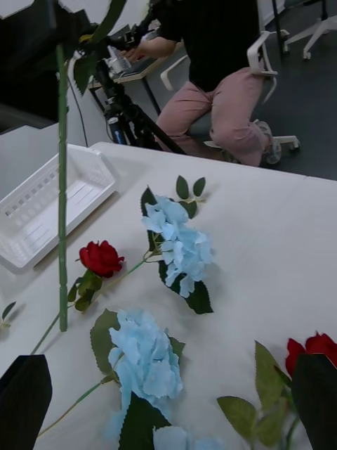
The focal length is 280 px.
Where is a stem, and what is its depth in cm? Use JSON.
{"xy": [289, 436], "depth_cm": 27.7}
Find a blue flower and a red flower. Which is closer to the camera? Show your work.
Blue flower: pixel (142, 358), depth ≈ 32.4 cm
Red flower: pixel (105, 260), depth ≈ 52.7 cm
Comparison: 32.4 < 52.7
Closer to the camera: blue flower
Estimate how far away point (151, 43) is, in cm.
131.1
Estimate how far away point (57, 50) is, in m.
0.183
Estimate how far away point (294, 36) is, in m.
2.671
